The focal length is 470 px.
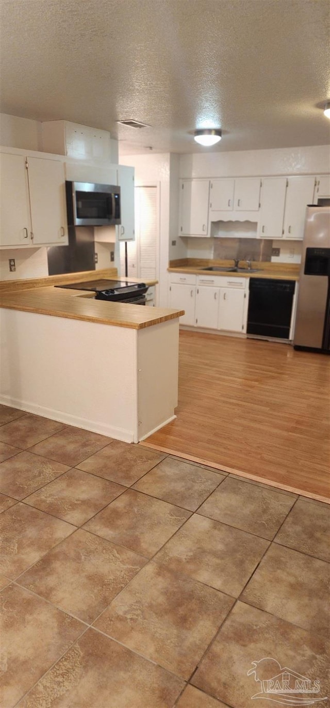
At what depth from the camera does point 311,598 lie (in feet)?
6.63

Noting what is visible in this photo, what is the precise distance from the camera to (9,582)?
209 cm

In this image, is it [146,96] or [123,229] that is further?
[123,229]

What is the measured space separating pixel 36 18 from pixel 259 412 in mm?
3096

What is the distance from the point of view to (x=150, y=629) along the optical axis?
1.85m

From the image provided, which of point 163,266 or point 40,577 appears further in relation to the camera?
point 163,266

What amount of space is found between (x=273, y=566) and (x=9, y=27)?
294cm

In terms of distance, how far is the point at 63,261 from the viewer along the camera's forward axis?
16.4 ft

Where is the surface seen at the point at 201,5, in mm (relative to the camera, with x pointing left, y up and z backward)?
(-165, 1556, -2090)

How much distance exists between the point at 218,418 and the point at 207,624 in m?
2.07

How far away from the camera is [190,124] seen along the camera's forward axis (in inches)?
179

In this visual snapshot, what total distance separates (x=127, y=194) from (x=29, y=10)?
10.2 feet

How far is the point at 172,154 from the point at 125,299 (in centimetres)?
304

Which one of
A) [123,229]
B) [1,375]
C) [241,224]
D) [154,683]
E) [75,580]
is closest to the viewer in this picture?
[154,683]

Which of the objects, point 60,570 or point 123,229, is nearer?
point 60,570

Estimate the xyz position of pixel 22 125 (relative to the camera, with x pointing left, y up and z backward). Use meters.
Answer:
(1.33, 2.13, -4.36)

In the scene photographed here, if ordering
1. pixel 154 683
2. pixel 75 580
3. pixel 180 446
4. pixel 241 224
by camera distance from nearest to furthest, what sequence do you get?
pixel 154 683
pixel 75 580
pixel 180 446
pixel 241 224

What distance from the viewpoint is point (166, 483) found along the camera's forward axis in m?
2.88

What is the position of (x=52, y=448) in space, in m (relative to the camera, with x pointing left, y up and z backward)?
(0.79, -0.67, -3.30)

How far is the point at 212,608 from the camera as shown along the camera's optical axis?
6.44ft

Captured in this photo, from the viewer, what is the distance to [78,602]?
1.98 meters

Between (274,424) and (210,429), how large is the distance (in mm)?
547

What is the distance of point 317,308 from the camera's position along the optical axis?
577 centimetres
